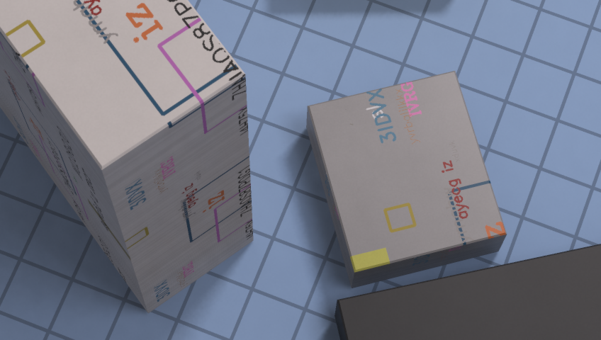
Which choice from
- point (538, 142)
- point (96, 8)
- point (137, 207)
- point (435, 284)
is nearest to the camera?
point (96, 8)

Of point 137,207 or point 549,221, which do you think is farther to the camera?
point 549,221

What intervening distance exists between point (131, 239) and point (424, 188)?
6.40 inches

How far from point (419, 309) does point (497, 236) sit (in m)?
0.05

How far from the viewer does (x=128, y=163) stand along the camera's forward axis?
0.55 metres

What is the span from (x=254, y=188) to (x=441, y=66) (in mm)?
113

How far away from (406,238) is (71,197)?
0.15 meters

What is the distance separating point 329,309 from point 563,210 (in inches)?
4.90

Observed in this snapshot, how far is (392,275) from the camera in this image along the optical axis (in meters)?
0.74

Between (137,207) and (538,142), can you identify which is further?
(538,142)

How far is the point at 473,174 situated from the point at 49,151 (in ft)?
0.65

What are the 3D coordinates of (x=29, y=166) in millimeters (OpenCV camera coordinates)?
(-132, -2, 760)

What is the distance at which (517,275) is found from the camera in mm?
712

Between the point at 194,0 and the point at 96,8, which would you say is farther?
the point at 194,0

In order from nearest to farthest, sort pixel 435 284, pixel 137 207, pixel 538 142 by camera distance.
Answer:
pixel 137 207 < pixel 435 284 < pixel 538 142

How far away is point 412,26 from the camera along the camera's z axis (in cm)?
78.8

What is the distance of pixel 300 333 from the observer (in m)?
0.73

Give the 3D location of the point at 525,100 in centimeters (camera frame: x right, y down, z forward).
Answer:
(11.2, -3.4, 77.5)

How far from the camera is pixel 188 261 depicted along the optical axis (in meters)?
0.71

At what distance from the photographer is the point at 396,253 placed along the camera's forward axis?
2.352 feet

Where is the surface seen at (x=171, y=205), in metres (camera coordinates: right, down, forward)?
(-0.052, 0.014, 0.622)

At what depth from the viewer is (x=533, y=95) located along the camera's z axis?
77.7 centimetres

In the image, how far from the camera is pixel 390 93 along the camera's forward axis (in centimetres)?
74.3
